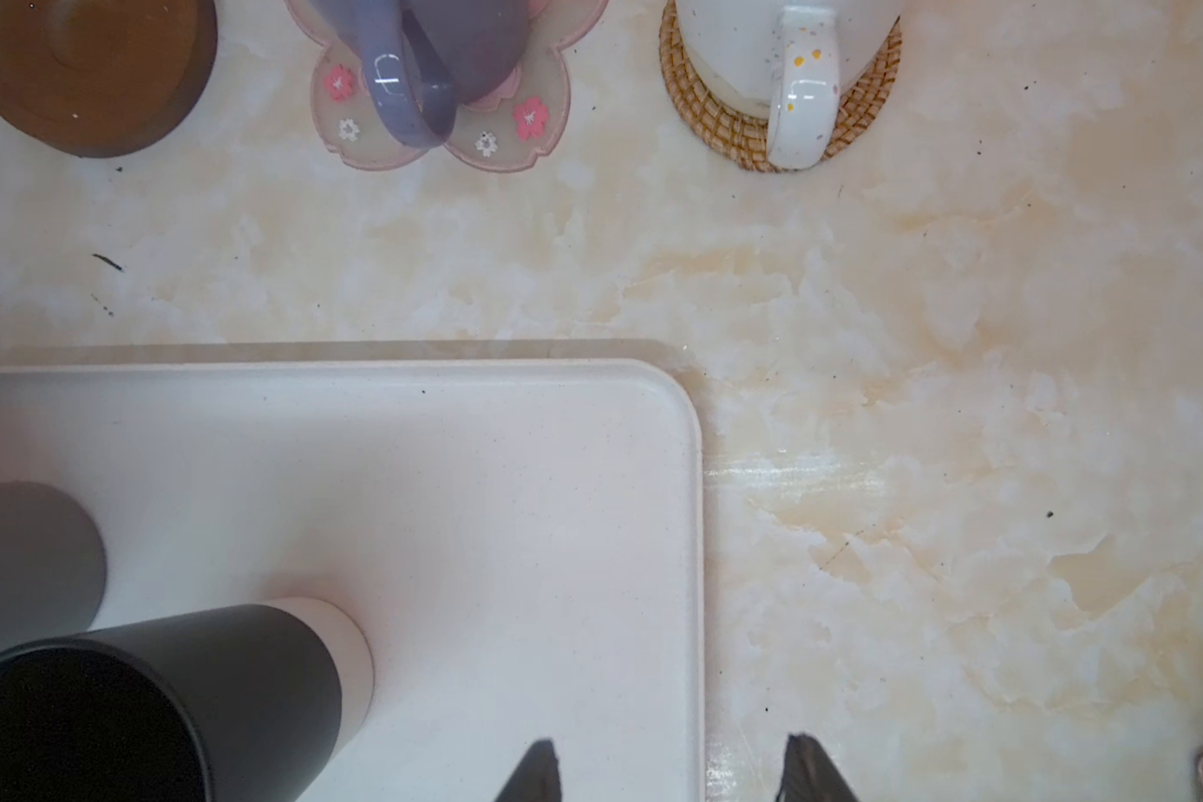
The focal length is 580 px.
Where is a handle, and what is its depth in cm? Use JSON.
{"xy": [810, 74], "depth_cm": 17.4}
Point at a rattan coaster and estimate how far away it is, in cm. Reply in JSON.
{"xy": [728, 132], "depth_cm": 26.1}
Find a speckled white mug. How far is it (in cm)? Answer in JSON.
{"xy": [787, 20], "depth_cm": 17.9}
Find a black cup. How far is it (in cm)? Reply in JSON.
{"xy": [47, 742], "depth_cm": 18.2}
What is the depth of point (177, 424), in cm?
26.6
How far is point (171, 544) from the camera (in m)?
0.263
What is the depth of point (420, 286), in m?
0.269
